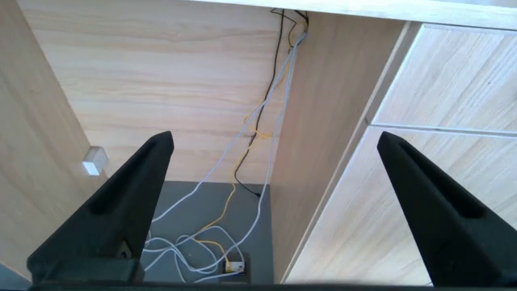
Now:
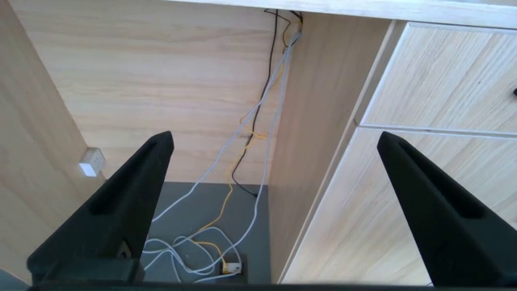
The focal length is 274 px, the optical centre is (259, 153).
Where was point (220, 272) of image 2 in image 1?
[224, 271]
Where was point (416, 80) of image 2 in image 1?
[428, 80]
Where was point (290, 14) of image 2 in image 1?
[296, 14]
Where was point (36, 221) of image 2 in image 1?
[41, 219]
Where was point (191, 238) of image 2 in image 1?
[193, 237]
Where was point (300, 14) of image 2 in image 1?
[306, 15]
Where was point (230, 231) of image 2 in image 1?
[233, 230]
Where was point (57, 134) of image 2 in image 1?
[62, 132]
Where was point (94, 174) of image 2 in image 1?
[97, 172]
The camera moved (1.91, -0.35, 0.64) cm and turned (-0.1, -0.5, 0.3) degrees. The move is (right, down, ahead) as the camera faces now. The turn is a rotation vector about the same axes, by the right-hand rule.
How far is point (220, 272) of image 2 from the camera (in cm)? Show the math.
Match in image 1: (224, 271)
Lens distortion: small
Without the rotation = (224, 271) rotated by (0.1, 0.5, -0.3) degrees = (227, 270)
Shift in x = 227 − 220 = 7 px, too small to triangulate
Estimated depth ≈ 97.4 cm
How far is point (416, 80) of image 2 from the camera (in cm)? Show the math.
Match in image 1: (428, 80)
Lens distortion: small
Without the rotation = (428, 80) rotated by (0.1, 0.5, -0.3) degrees = (431, 78)
Shift in x = 431 − 416 = 15 px
Pixels from centre = 431 − 259 = 172 px
Depth = (focal length × move right − pixels from centre × move ahead) / shift = (274 × 1.91 − 172 × 0.64) / 15 = (523.34 − 110.08) / 15 = 413.26 / 15 = 27.6 cm
